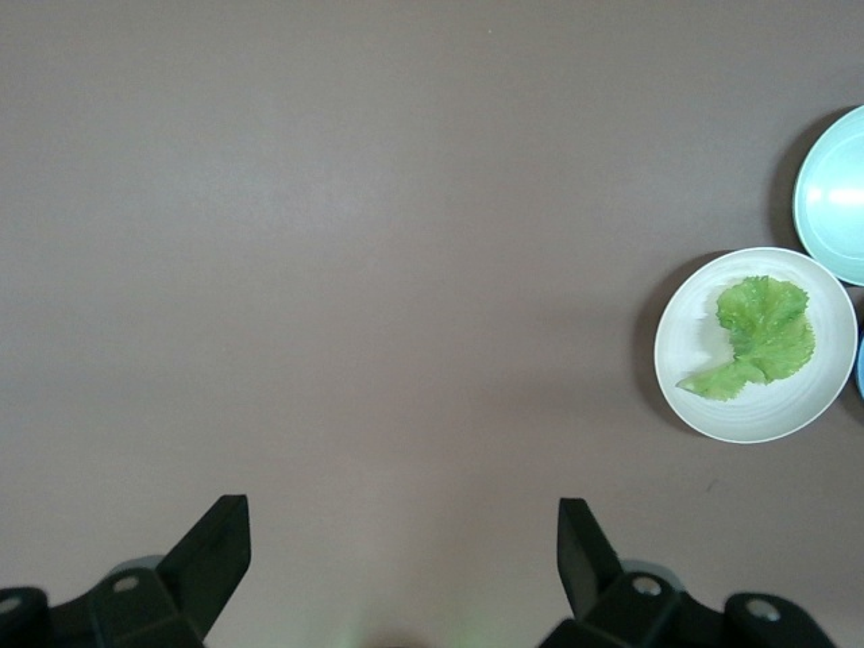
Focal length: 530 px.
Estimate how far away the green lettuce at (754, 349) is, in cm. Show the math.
Real span: about 14.6 cm
Edges: (731, 399), (786, 281)
Span in the image = sqrt((786 - 731)^2 + (399 - 281)^2) = 130 px
Depth = focal length * real span / span in the image = 530 * 14.6 / 130 = 59.5 cm
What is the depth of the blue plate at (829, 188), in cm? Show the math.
Real span: about 14.9 cm
Edges: (828, 128), (828, 269)
Span in the image = 269 - 128 = 141 px
Depth = focal length * real span / span in the image = 530 * 14.9 / 141 = 56.0 cm
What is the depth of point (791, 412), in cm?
60.6
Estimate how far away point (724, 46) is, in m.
0.56
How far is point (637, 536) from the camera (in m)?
0.66
